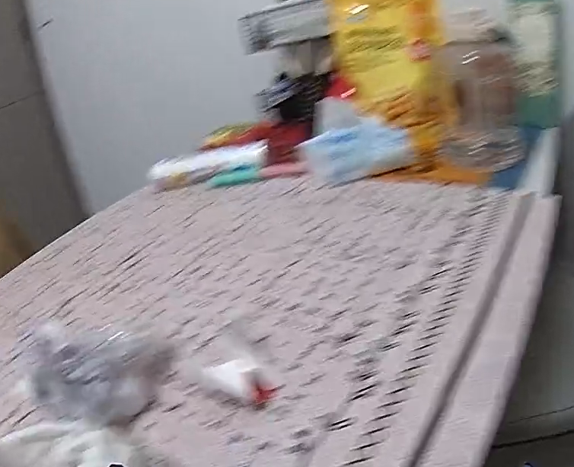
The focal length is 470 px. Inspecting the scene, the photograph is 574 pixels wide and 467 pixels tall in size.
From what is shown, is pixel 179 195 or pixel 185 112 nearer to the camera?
pixel 179 195

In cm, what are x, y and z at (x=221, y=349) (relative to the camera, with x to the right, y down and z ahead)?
(-5.1, 8.8, 35.3)

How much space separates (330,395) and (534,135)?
700mm

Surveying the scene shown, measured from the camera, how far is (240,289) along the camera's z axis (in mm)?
431

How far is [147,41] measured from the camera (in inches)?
56.25

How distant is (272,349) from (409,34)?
591 millimetres

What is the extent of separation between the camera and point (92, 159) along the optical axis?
188.3cm

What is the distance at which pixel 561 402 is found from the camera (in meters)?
0.56

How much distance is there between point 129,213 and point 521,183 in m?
0.59

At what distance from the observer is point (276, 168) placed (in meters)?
0.73

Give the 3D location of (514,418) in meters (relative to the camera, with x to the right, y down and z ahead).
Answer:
(0.323, 0.251, 0.568)

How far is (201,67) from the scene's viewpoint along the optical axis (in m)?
1.36

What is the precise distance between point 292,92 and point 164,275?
0.69m

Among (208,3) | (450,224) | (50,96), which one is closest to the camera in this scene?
(450,224)

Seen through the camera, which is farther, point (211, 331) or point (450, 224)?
point (450, 224)

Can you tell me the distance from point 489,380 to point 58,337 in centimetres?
27.5

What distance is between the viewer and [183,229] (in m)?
0.61

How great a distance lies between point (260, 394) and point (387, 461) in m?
0.10

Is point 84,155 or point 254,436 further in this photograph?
point 84,155

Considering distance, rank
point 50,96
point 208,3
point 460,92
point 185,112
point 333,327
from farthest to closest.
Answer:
point 50,96, point 185,112, point 208,3, point 460,92, point 333,327

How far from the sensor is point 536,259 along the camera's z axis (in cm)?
39.0

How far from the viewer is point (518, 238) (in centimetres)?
42.7

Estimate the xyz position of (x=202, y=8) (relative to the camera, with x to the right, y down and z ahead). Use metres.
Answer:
(-0.255, -0.675, 1.261)
